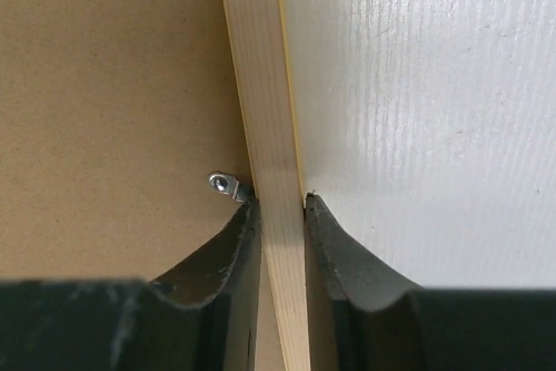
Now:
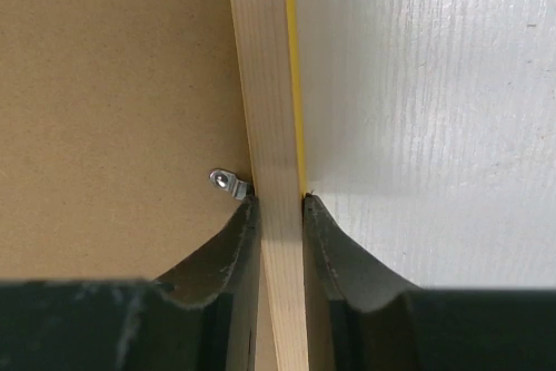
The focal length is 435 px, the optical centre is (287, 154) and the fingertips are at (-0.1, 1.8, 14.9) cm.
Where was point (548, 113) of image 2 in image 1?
[507, 78]
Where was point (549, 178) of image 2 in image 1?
[509, 144]
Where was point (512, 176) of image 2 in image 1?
[475, 143]
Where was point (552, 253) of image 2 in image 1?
[514, 220]
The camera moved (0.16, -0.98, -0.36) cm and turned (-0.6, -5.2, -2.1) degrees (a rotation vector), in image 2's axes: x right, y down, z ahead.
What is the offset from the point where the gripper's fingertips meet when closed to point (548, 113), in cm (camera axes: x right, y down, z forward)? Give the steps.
Match in image 1: (507, 78)
Lens distortion: small
Corrected for the turn = (507, 78) rotated by (0.6, 5.2, 2.1) degrees = (563, 78)
Disparity in y = 78 - 113 = -35 px
Pixels from centre = 78 - 154 = -76 px
Depth = (focal length * move down - pixels from centre * move ahead) / disparity = (435 * (-0.98) - (-76) * (-0.36)) / (-35) = (-426.3 - 27.36) / (-35) = -453.66 / (-35) = 13.0 cm
Right of the camera = (x - centre x) * depth / focal length = (548 - 287) * 13.0 / 435 = 7.8 cm
Down from the camera = (y - centre y) * depth / focal length = (113 - 154) * 13.0 / 435 = -1.2 cm
Offset = (right, down, depth) - fingertips = (7.8, -1.2, 13.0) - (-0.1, 1.8, 14.9) = (7.9, -3.0, -1.9) cm
Between the fingers? no
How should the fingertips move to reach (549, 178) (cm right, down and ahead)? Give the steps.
Match in image 1: (509, 144)
Lens distortion: small
Corrected for the turn = (509, 144) rotated by (0.6, 5.2, 2.1) degrees = (562, 148)
Disparity in y = 148 - 178 = -30 px
Pixels from centre = 148 - 154 = -6 px
Depth = (focal length * move down - pixels from centre * move ahead) / disparity = (435 * (-0.98) - (-6) * (-0.36)) / (-30) = (-426.3 - 2.16) / (-30) = -428.46 / (-30) = 14.3 cm
Right of the camera = (x - centre x) * depth / focal length = (549 - 287) * 14.3 / 435 = 8.6 cm
Down from the camera = (y - centre y) * depth / focal length = (178 - 154) * 14.3 / 435 = 0.8 cm
Offset = (right, down, depth) - fingertips = (8.6, 0.8, 14.3) - (-0.1, 1.8, 14.9) = (8.7, -1.0, -0.6) cm
Between the fingers? no
